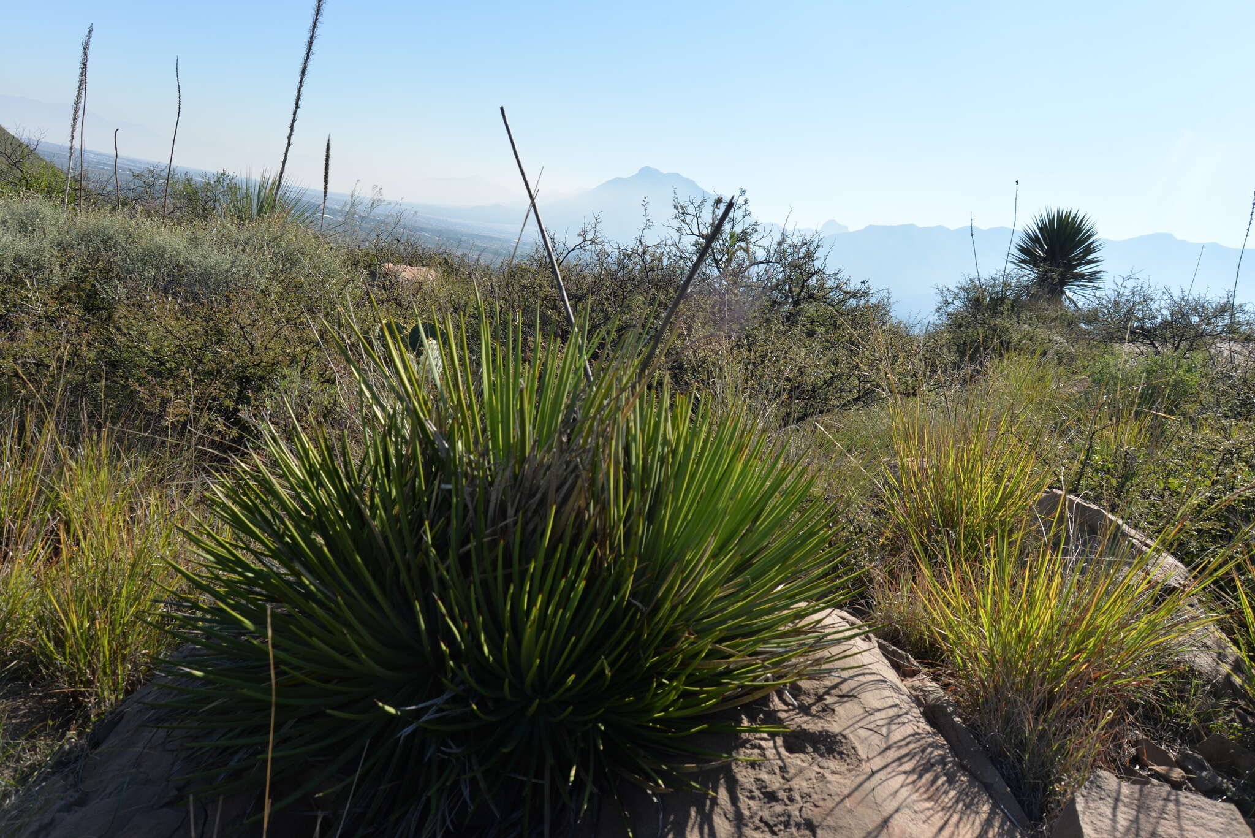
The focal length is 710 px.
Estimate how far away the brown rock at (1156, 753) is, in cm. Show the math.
Edges: (1135, 743), (1176, 765)
Physical span ≈ 15.9 cm
Apparent span = √((1176 − 1135)² + (765 − 743)²) = 47 px
Depth = focal length × physical span / apparent span = 710 × 15.9 / 47 = 240.2 cm
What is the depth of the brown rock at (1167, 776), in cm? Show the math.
Edges: (1149, 766), (1184, 786)
Physical span ≈ 13.3 cm
Apparent span = √((1184 − 1149)² + (786 − 766)²) = 40 px
Depth = focal length × physical span / apparent span = 710 × 13.3 / 40 = 236.1 cm
